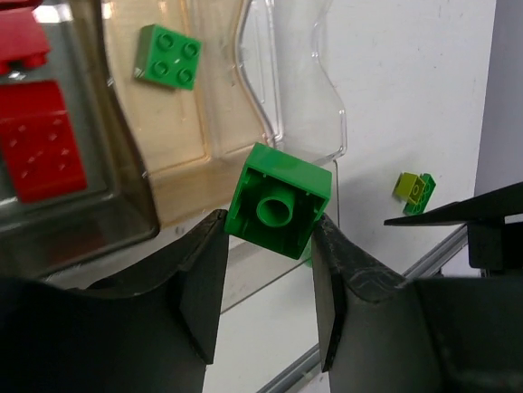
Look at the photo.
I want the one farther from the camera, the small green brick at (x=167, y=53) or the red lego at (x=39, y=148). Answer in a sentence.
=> The small green brick is more distant.
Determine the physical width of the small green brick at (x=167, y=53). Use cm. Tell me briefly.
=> Best guess: 3.5 cm.
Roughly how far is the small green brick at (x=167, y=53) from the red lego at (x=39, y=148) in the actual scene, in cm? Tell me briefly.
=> roughly 8.6 cm
